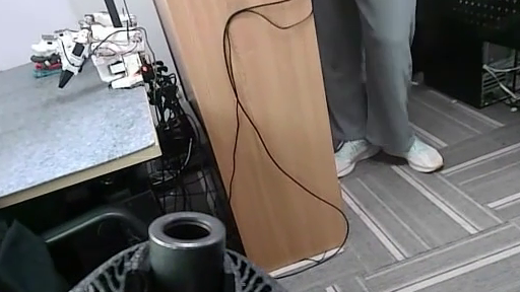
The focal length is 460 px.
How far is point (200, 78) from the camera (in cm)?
90.7
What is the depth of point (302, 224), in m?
1.19
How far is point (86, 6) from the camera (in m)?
1.42
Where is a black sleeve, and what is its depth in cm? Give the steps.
Position in the image: (188, 289)
Opposite edges: (148, 286), (224, 291)
Span in pixels = √((224 − 148)² + (291 − 286)²) = 76 px
Real span ≈ 2.1 cm
Depth = focal length × real span / span in pixels = 460 × 2.1 / 76 = 12.7 cm
